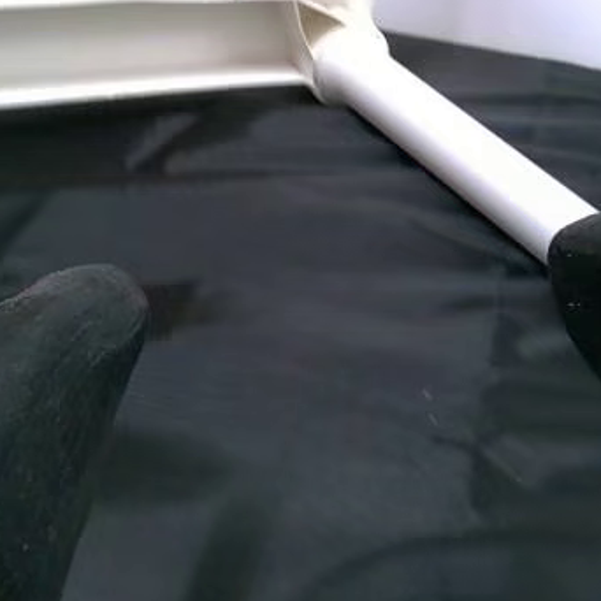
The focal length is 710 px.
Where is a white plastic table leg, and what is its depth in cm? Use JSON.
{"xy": [492, 176], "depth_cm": 33.0}
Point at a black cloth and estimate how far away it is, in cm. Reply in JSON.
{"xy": [368, 452], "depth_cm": 22.2}
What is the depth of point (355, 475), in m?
0.215
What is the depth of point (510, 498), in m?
0.209
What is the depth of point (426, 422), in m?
0.233
